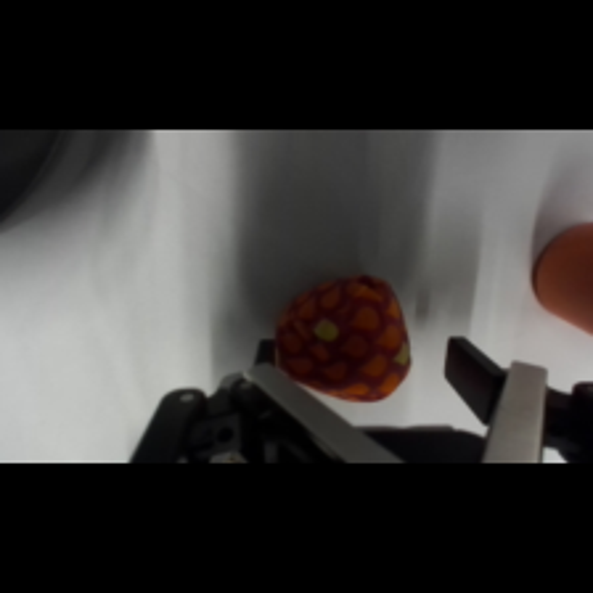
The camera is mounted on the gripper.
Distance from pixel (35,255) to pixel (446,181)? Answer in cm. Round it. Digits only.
23

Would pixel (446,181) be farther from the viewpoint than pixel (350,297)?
yep

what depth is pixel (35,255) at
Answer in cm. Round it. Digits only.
17

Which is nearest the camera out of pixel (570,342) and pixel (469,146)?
pixel (469,146)

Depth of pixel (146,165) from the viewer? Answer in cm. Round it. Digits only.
17

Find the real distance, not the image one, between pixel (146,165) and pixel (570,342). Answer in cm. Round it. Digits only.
28

